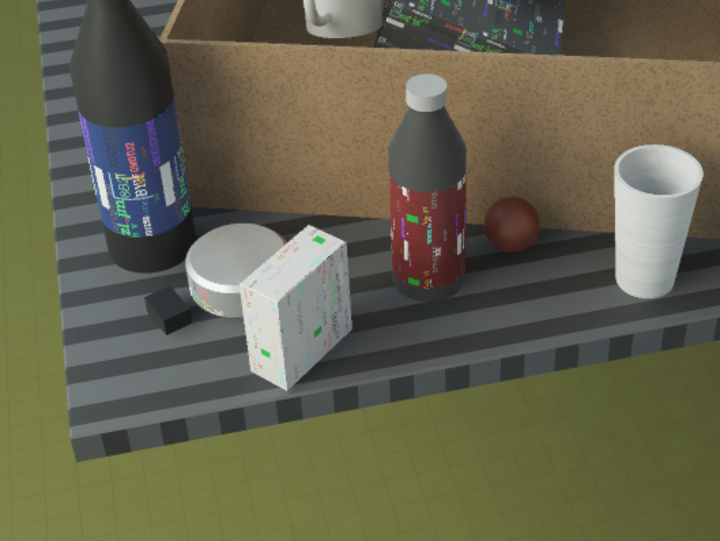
Q: What distance is the ball at (512, 224) from the camera at? Answer in a sentence.
A: The range from the camera to the ball at (512, 224) is 112.1 centimetres.
Q: distance from camera to the surface at (447, 161)? Answer in a sentence.
A: As far as I can tell, the surface at (447, 161) is 102.5 centimetres from the camera.
Q: Hey, which is nearer the camera, the surface at (370, 196) or the box at (297, 307)? Answer in a sentence.
A: Of the surface at (370, 196) and the box at (297, 307), the camera is closer to the box at (297, 307).
Q: Estimate depth: the surface at (365, 38). Answer in a sentence.
A: Measured from the camera, the surface at (365, 38) is 140.5 centimetres away.
Q: How far would I have to move to get from the ball at (512, 224) to the box at (297, 307) in a straight line? Answer in a sentence.
A: The real-world distance between the ball at (512, 224) and the box at (297, 307) is approximately 21.4 centimetres.
